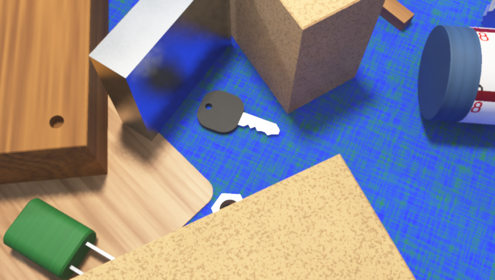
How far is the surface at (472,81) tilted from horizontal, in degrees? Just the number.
39
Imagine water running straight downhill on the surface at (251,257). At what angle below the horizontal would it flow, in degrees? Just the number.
0
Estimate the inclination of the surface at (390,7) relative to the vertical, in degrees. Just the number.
89
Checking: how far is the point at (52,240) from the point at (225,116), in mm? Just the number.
108
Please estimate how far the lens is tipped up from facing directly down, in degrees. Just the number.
24
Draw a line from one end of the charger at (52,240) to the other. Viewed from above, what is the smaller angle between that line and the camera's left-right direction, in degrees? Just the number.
29
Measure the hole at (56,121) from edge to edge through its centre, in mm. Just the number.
7
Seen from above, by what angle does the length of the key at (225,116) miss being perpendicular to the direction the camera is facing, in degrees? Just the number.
22
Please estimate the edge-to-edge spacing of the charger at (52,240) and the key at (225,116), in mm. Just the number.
79
